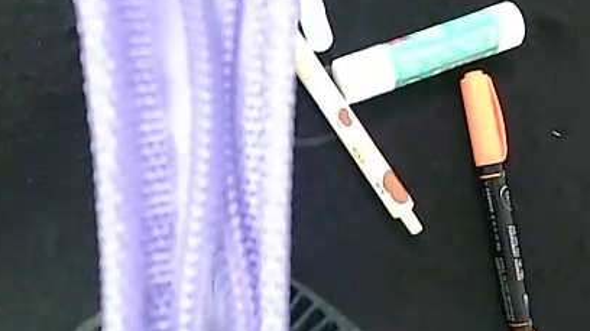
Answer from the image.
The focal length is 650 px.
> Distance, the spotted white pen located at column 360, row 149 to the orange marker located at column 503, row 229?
~7.1 centimeters.
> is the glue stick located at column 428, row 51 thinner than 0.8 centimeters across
No.
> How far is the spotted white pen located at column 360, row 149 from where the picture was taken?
~27.4 centimeters.
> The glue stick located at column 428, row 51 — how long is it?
~8.2 centimeters.
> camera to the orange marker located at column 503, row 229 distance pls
~28.1 centimeters.
